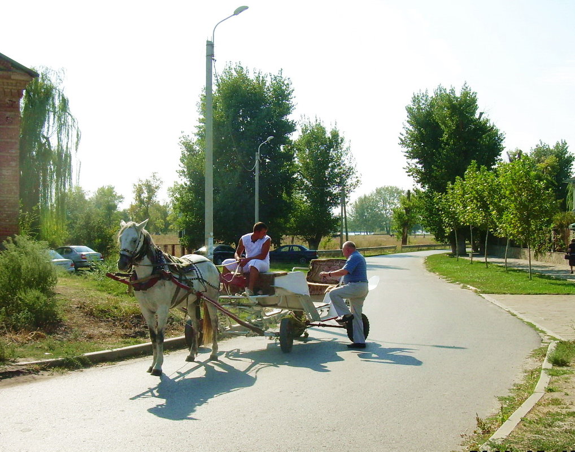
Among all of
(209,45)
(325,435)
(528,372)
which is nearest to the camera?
(325,435)

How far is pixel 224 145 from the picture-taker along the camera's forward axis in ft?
137

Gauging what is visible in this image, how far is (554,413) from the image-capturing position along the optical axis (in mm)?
5672

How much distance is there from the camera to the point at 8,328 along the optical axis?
9703 mm

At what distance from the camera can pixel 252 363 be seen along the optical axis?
29.2 ft

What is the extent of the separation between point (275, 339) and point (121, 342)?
9.79 ft

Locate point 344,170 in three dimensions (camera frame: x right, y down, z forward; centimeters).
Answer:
(587, -573, 5791)

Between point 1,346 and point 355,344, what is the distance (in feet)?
18.6

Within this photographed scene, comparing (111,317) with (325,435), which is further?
(111,317)

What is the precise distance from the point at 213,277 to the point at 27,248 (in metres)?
4.11

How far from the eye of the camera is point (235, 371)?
8.28 metres

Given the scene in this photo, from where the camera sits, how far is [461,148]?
44.7 m

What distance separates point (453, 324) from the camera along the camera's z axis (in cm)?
1293

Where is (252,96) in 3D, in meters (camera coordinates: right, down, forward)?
(-2.67, -9.79, 42.34)

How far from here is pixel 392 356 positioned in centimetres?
920

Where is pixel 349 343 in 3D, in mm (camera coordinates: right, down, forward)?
(1174, 2209, 10523)

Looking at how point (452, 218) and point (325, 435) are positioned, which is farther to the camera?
point (452, 218)

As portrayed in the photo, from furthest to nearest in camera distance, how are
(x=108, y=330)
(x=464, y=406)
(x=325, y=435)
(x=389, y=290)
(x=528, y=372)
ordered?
(x=389, y=290)
(x=108, y=330)
(x=528, y=372)
(x=464, y=406)
(x=325, y=435)

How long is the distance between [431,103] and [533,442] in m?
46.3

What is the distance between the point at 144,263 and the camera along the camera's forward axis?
25.7 feet

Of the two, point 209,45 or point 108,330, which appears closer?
point 108,330

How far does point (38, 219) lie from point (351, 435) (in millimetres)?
27314

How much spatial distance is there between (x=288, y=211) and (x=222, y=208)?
5667mm
